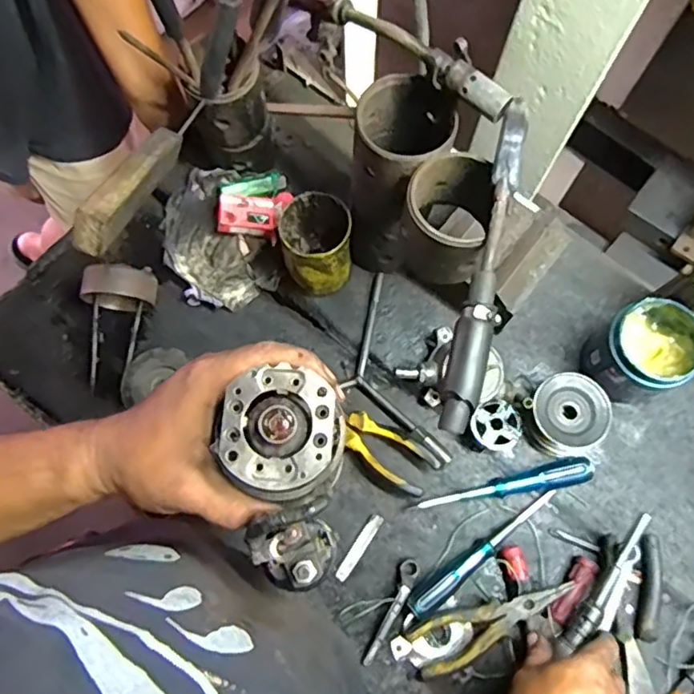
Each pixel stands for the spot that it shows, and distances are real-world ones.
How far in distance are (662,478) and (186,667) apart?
1.818 ft

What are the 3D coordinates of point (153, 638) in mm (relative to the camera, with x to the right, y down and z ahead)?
(-101, 152, 315)

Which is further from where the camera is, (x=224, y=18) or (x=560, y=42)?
(x=560, y=42)

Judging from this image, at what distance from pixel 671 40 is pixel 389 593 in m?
2.258

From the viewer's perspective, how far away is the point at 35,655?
0.263 metres

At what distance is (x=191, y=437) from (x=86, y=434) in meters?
0.076

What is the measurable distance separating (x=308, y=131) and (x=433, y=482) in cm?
46.9

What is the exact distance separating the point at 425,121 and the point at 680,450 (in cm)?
45.5

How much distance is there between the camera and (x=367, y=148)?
543 mm

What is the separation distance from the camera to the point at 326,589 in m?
0.638

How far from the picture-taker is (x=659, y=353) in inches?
25.59

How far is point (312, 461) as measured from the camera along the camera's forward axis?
0.333 meters

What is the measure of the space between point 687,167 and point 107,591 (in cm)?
104.0

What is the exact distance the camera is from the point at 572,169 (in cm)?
131.8

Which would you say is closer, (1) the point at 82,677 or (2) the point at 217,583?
(1) the point at 82,677

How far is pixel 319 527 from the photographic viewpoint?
1.324 ft

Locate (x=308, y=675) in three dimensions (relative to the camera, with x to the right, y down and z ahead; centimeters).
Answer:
(-2.4, 20.3, 37.3)

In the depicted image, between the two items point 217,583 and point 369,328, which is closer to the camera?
point 217,583

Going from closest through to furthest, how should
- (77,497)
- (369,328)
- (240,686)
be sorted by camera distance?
(240,686) < (77,497) < (369,328)

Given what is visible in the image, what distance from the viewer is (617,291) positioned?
2.353ft

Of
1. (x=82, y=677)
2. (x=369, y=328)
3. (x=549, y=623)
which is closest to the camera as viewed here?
(x=82, y=677)

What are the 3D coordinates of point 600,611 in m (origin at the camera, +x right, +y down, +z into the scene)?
(0.243, 0.254, 0.579)

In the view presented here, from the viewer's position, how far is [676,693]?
595mm
